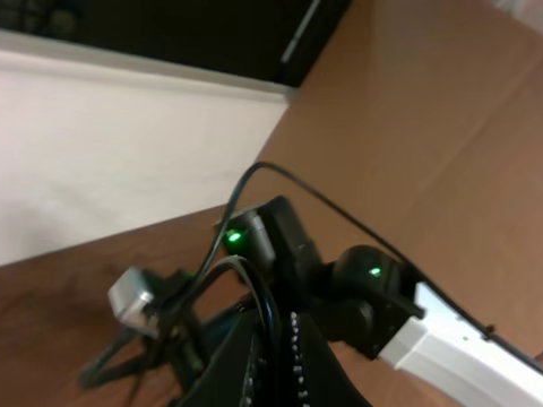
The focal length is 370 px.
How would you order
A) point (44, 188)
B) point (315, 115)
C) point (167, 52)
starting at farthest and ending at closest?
point (315, 115), point (167, 52), point (44, 188)

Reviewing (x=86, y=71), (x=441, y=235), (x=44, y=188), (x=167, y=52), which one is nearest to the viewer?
(x=86, y=71)

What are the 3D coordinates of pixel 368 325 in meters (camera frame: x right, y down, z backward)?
(0.069, 0.087, -0.260)

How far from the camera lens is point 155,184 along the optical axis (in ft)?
2.598

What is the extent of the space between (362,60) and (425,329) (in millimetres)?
768

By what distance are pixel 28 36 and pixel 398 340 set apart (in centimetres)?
53.5

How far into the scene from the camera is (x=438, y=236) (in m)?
0.857

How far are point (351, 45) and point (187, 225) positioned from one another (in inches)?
23.93

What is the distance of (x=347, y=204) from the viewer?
0.956 meters

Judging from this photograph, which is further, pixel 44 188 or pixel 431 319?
pixel 44 188

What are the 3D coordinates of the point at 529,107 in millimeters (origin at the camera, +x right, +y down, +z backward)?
(522, -193, -728)

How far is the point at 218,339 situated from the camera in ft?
0.964

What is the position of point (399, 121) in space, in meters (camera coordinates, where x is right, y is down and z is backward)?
(0.302, -0.193, -0.859)

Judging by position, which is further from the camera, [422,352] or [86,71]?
[86,71]

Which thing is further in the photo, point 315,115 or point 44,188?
point 315,115

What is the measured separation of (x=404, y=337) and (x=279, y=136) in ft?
2.695

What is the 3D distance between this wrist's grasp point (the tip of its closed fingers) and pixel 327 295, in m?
0.193

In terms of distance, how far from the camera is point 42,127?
1.655 feet

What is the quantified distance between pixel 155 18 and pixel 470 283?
0.838 m

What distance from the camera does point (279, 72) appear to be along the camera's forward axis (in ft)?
3.074

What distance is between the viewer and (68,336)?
585 millimetres

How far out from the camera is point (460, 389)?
267mm

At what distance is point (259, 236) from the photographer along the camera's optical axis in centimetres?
29.8

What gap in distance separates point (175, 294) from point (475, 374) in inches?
8.81

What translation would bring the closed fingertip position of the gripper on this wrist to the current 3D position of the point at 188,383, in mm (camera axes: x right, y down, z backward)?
(-59, 94, -165)

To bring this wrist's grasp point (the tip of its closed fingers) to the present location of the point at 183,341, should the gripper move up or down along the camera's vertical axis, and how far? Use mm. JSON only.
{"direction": "down", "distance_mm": 74}

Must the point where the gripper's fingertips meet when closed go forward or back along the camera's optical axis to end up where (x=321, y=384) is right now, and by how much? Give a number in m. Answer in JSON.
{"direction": "back", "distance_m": 0.035}
